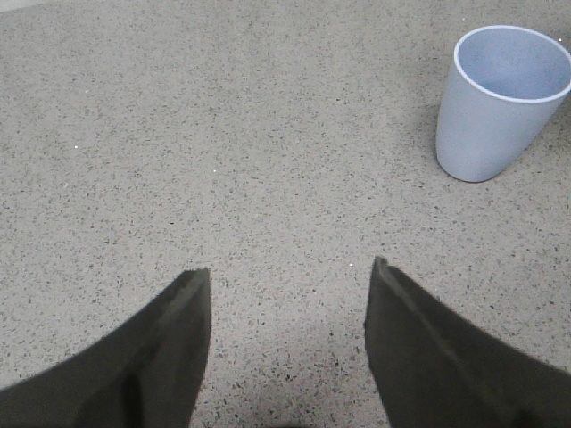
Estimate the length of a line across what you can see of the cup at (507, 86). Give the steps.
Real size: about 11.5 cm
Endpoints: (484, 180), (522, 27)
Size in pixels = sqrt((522 - 484)^2 + (180 - 27)^2) = 158 px
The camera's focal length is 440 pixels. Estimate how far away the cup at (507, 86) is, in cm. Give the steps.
Distance = focal length * real size / size in pixels = 440 * 11.5 / 158 = 32.0 cm
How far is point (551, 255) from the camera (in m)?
0.329
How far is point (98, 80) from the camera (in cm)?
46.1
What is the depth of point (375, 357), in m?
0.111
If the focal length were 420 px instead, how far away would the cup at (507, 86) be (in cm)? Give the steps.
Distance = focal length * real size / size in pixels = 420 * 11.5 / 158 = 30.6 cm
